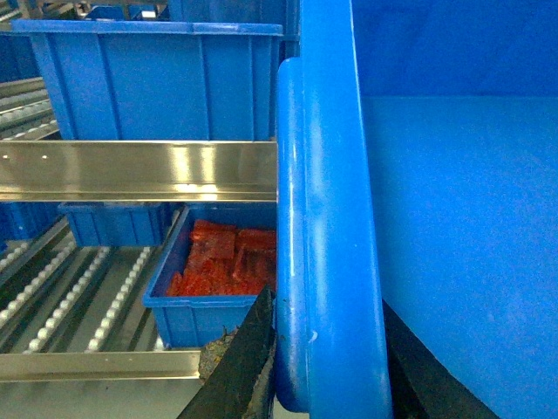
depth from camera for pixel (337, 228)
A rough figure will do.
8cm
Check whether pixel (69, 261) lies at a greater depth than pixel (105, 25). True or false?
True
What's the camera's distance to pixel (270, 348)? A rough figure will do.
9cm
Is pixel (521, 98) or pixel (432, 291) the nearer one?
Pixel (432, 291)
